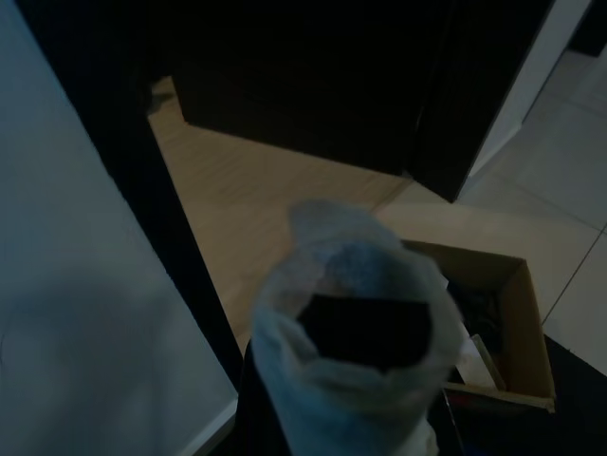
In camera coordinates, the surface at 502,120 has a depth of 35 in.
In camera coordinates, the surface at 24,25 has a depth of 6 in.
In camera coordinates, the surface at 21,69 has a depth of 6 in.
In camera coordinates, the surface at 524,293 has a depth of 27 in.
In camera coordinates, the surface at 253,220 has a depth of 38 in.
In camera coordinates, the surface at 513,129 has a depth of 41 in.
